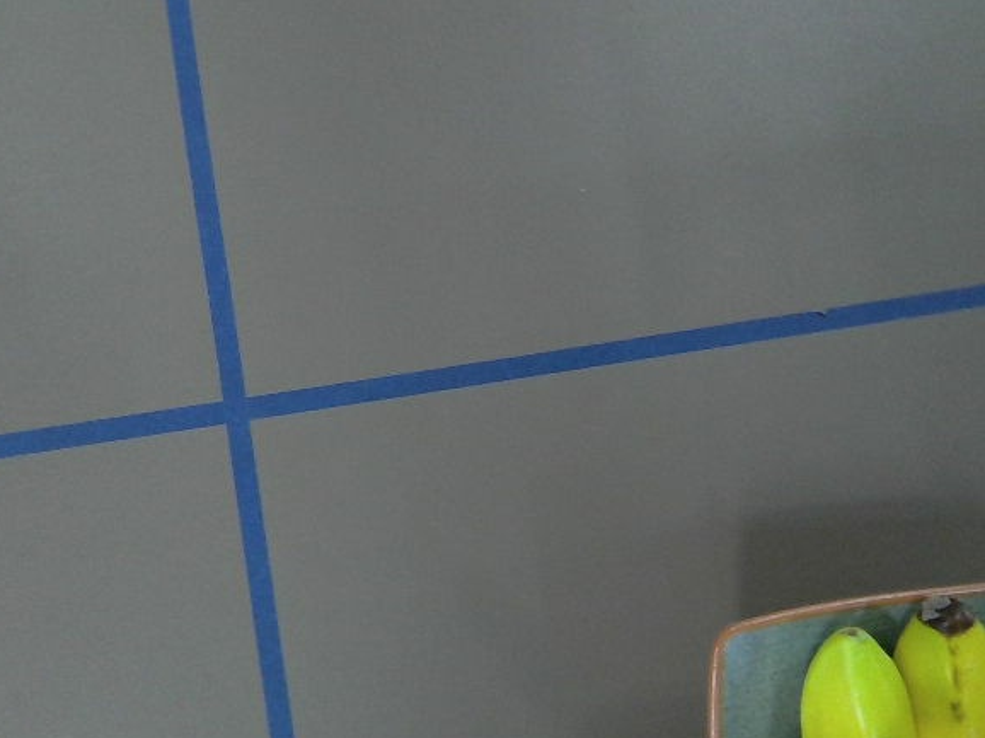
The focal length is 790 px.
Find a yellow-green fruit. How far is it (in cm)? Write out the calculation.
Pixel: (856, 709)
Edges: (803, 694), (907, 694)
Size in pixels = 907 − 803 = 104 px
Real size ≈ 3.7 cm
Depth = focal length × real size / size in pixels = 790 × 3.7 / 104 = 28.1 cm
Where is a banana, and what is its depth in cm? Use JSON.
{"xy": [951, 663], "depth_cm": 28.2}
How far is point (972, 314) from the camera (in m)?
0.37
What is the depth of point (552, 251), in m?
0.36
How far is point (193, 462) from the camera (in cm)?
34.3
